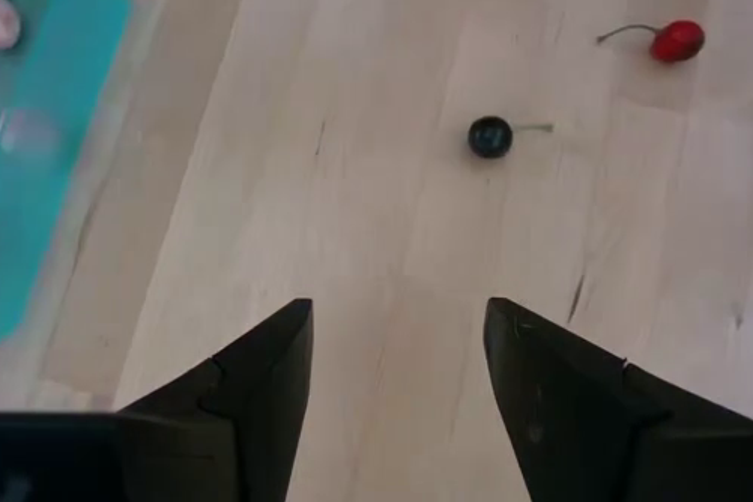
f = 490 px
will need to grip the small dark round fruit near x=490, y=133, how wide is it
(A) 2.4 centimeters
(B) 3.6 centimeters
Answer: A
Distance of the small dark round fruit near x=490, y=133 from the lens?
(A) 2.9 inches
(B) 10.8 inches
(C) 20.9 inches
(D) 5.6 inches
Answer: B
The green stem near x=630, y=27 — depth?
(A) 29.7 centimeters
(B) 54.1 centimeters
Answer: A
